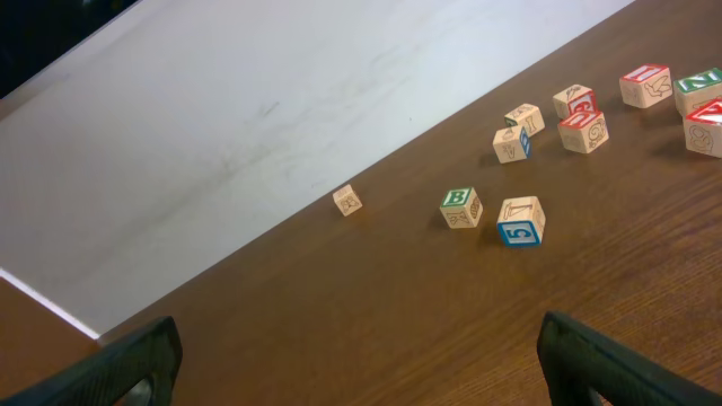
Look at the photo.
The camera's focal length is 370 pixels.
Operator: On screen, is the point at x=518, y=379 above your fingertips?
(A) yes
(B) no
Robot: (B)
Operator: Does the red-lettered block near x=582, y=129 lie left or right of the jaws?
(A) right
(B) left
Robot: (A)
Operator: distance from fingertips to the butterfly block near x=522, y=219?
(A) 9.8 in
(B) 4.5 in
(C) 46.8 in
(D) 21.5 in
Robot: (A)
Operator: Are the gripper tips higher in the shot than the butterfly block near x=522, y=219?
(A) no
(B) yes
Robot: (A)
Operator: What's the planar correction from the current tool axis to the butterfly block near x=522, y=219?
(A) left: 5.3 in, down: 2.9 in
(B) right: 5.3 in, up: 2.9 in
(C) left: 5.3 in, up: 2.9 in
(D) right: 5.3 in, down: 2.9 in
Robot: (D)
